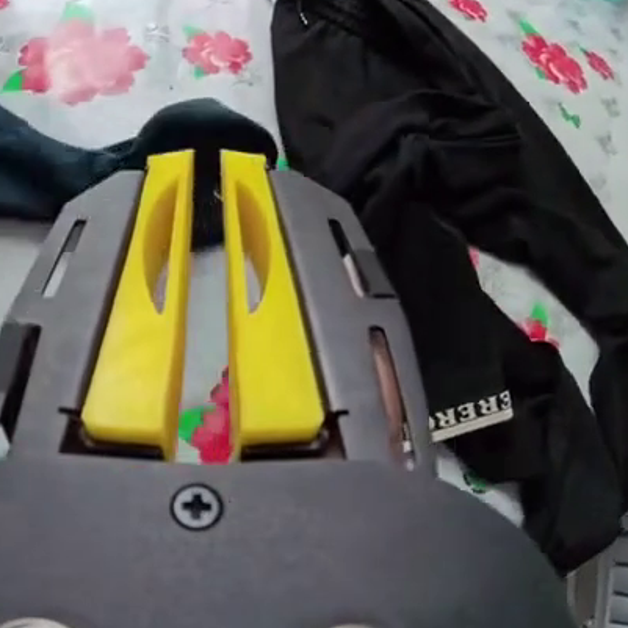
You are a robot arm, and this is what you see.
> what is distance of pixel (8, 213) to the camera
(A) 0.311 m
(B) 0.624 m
(A)
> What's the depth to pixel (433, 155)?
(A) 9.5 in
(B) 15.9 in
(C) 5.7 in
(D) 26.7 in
(B)
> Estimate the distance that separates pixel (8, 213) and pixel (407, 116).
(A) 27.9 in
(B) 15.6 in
(B)
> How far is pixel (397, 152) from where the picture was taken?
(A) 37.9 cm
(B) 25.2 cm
(A)
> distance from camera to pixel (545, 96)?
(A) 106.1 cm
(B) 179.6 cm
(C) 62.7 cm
(C)
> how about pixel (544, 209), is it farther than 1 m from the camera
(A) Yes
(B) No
(B)
